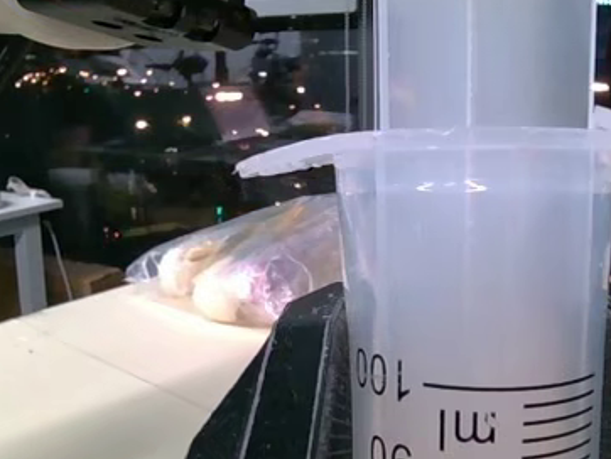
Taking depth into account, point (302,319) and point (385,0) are 4.0 centimetres apart.
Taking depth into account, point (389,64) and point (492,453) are 4.7 centimetres apart.
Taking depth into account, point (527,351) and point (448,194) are 2.0 centimetres apart.
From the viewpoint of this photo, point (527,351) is 7.2 centimetres away.
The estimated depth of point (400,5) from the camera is 8.0 centimetres.
